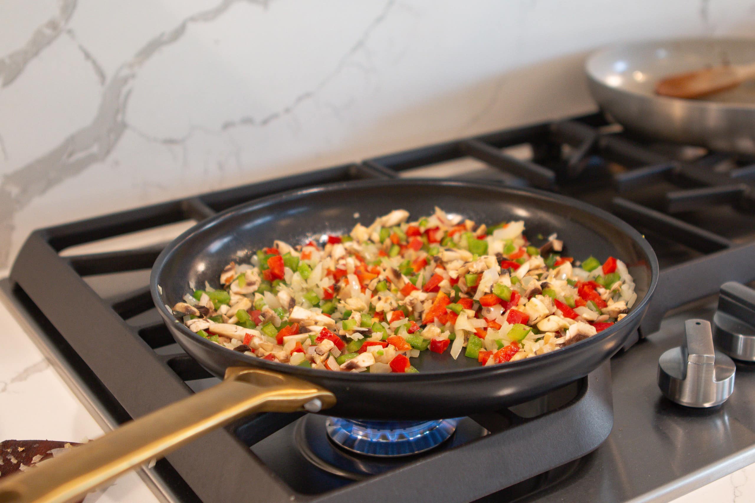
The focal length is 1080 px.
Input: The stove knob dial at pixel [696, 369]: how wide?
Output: 1.7 inches
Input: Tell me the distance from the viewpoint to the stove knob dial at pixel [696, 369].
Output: 23.7 inches
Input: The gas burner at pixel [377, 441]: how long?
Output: 4.1 inches
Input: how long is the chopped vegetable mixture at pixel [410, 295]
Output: 11.1 inches
